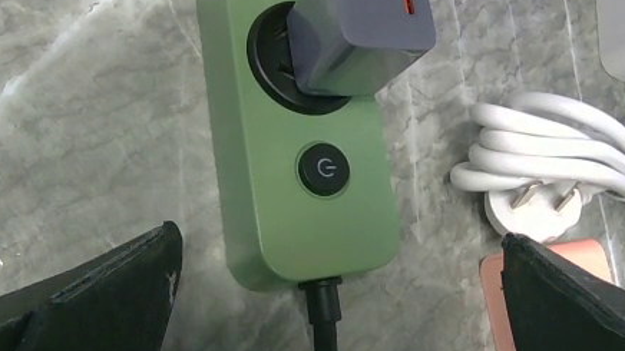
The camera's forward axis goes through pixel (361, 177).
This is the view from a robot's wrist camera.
Q: Can you work out the 3D position of the grey charger relative to the camera? Please use x forward, y left, z up and give the numbers in inches.
A: 5.4, 0.0, 1.5
Q: Provide the 3D position vector of the green power strip in the camera's frame, axes x forward, y left, z up, in inches.
A: 6.1, 0.8, -0.6
